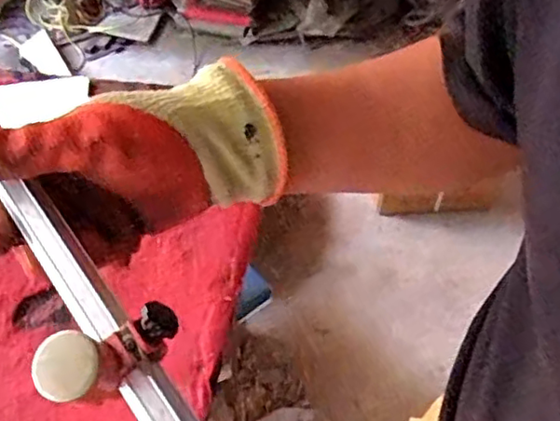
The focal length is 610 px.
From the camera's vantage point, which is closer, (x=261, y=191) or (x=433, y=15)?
(x=261, y=191)

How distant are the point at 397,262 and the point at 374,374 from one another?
1.038 feet

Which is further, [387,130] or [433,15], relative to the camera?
[433,15]

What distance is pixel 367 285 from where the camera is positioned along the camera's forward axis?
1.634m

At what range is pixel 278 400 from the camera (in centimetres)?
146.9

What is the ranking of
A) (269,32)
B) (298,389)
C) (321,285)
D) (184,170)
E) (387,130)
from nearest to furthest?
(184,170) → (387,130) → (298,389) → (321,285) → (269,32)

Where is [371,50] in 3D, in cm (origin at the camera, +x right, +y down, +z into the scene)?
(36.5, -64.3, 246.3)

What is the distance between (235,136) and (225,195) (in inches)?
1.61

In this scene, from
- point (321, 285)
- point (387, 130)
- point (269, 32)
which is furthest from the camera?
point (269, 32)

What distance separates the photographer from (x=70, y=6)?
101.31 inches

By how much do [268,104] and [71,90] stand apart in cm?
68.7

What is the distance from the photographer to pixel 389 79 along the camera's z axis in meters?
0.429

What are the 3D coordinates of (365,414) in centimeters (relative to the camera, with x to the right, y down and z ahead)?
(19.1, 45.6, 142.9)

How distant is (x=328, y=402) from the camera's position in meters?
1.460

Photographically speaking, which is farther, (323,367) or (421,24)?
(421,24)

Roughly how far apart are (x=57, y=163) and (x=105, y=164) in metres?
0.026

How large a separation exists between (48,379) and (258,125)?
0.188 m

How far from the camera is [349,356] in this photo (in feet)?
5.018

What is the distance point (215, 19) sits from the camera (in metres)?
2.361

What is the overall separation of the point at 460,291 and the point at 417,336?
6.46 inches

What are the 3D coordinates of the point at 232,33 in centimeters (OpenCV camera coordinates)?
(-18.7, -70.0, 237.9)

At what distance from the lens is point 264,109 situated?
371 mm

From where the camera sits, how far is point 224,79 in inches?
14.62
